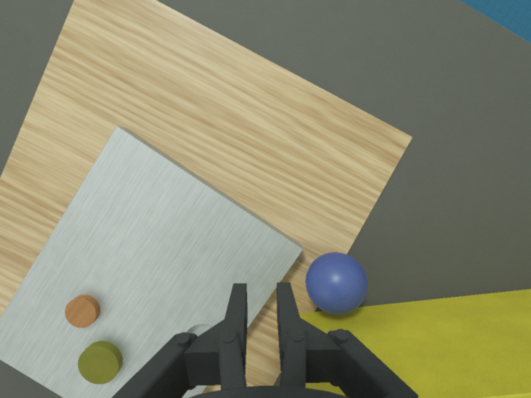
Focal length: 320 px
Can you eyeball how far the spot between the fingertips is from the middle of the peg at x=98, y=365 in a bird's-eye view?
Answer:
About 6 inches
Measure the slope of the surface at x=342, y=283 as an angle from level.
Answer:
About 20°
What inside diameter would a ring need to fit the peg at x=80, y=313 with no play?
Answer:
About 1 inch
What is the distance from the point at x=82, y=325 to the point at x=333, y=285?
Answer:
About 7 inches
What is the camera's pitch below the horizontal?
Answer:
About 83°
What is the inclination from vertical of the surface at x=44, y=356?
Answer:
About 90°
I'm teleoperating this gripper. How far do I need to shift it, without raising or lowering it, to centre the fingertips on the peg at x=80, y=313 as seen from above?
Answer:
About 6 inches
